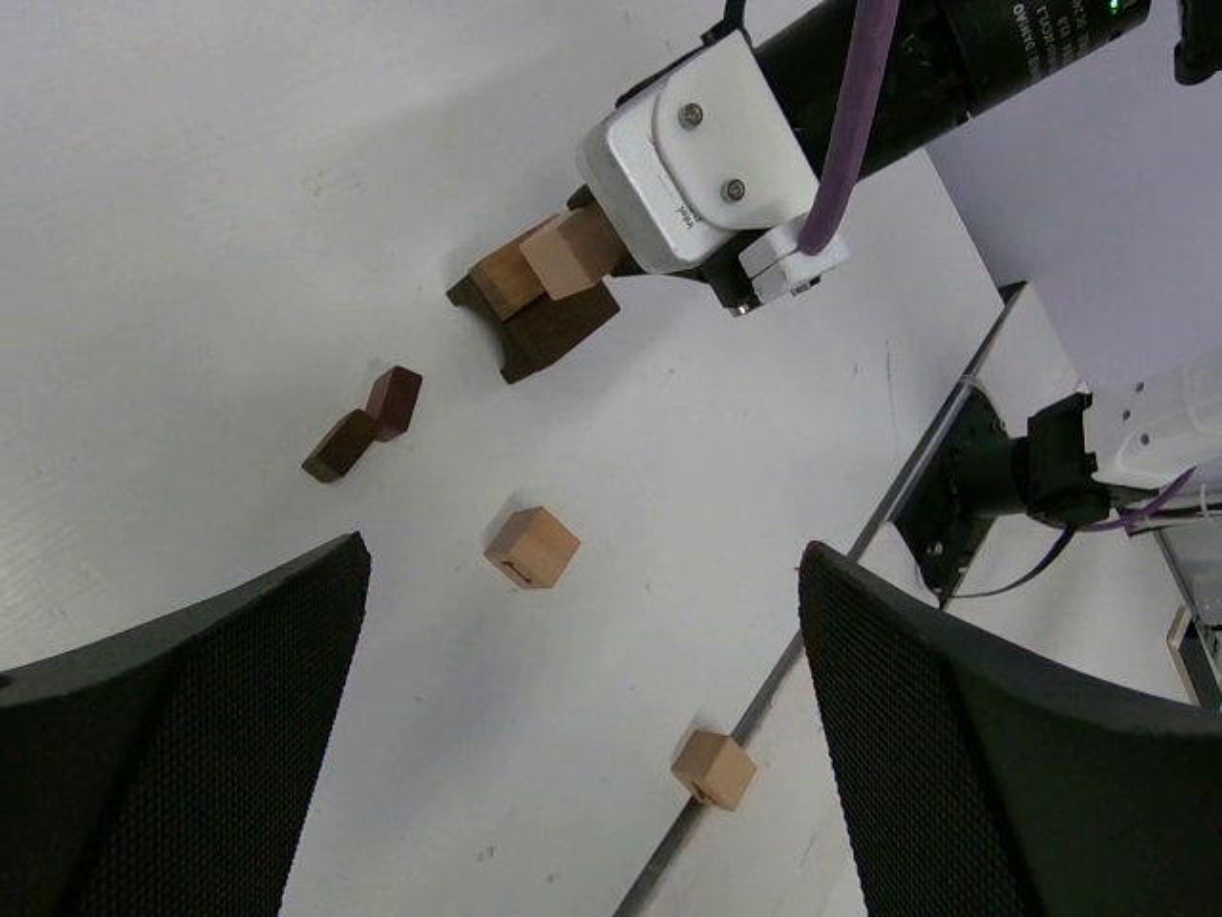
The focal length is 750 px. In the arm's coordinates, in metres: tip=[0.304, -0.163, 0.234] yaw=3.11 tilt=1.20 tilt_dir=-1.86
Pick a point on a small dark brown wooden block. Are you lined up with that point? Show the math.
Small dark brown wooden block: at (396, 390)
Going straight down, the gripper lands at: (312, 599)
Error right in the picture: about 0.021 m
Error up in the picture: about 0.094 m
Picture right, in the arm's axes = (cos(yaw), sin(yaw)) = (cos(3.11), sin(3.11)) = (-1.000, 0.032)
Picture up, in the arm's axes = (-sin(yaw), cos(yaw)) = (-0.032, -1.000)
Move = error right * picture right + error up * picture up = 0.021 * (-1.000, 0.032) + 0.094 * (-0.032, -1.000) = (-0.024, -0.093) m
Goal = tip + move = (0.304, -0.163) + (-0.024, -0.093) = (0.280, -0.256) m
Distance to move = sqrt((-0.024)^2 + (-0.093)^2) = 0.096 m
Lined up (within 0.02 m)? 0.096 >= 0.02, so no
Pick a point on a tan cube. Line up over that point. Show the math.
Tan cube: at (531, 549)
Going straight down, the gripper lands at: (312, 599)
Error right in the picture: about 0.095 m
Error up in the picture: about 0.028 m
Picture right, in the arm's axes = (cos(yaw), sin(yaw)) = (cos(3.11), sin(3.11)) = (-1.000, 0.032)
Picture up, in the arm's axes = (-sin(yaw), cos(yaw)) = (-0.032, -1.000)
Move = error right * picture right + error up * picture up = 0.095 * (-1.000, 0.032) + 0.028 * (-0.032, -1.000) = (-0.096, -0.025) m
Goal = tip + move = (0.304, -0.163) + (-0.096, -0.025) = (0.208, -0.188) m
Distance to move = sqrt((-0.096)^2 + (-0.025)^2) = 0.099 m
Lined up already (within 0.02 m)? 0.099 >= 0.02, so no
